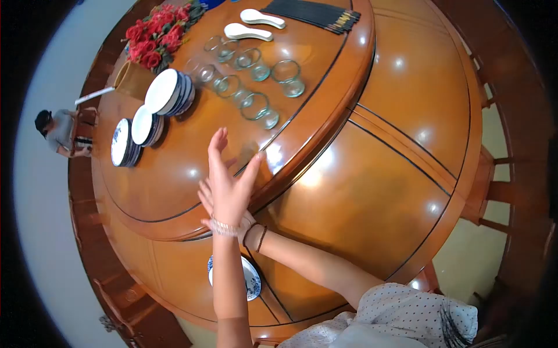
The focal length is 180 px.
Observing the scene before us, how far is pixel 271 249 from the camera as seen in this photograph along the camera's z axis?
11.71 inches

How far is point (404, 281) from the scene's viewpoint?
333mm

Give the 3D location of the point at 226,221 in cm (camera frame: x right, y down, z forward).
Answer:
(-8.0, 5.6, 21.6)

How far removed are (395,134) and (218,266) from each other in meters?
0.424

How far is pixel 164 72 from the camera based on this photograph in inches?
11.30

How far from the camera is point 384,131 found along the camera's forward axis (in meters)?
0.343

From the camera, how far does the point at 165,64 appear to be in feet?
1.386

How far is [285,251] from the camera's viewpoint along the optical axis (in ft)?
0.958

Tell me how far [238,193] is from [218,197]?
0.093ft

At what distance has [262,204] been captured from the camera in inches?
15.21

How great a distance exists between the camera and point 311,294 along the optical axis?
36.2 centimetres

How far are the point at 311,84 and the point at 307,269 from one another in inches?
13.66

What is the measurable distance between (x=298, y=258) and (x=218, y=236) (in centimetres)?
14.2

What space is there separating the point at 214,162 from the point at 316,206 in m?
0.242

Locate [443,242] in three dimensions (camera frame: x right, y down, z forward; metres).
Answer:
(0.402, 0.167, 0.308)

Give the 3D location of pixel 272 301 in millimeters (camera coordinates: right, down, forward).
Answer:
(-44, 333, 396)

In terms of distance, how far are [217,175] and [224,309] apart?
0.228 metres

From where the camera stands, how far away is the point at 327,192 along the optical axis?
0.386 m
